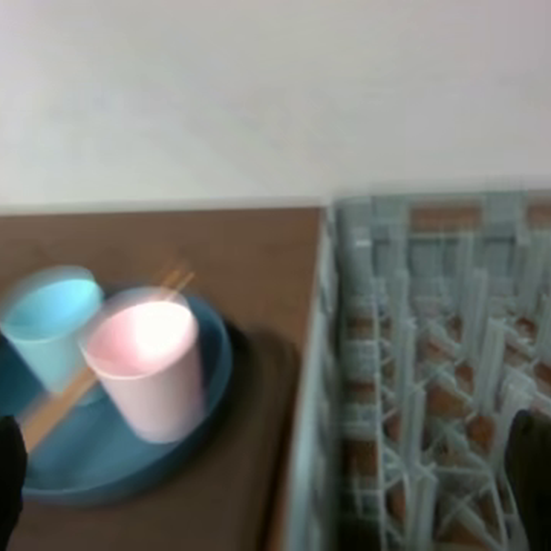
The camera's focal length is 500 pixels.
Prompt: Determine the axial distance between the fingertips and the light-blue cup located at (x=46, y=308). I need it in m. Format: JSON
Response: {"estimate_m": 0.284}

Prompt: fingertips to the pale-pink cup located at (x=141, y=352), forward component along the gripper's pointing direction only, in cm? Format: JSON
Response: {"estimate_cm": 24.6}

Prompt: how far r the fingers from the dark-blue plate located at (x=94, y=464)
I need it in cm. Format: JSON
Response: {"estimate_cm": 30.6}

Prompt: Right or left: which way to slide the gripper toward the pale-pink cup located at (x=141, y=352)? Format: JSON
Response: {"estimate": "left"}

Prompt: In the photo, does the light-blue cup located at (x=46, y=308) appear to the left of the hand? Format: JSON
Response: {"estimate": true}

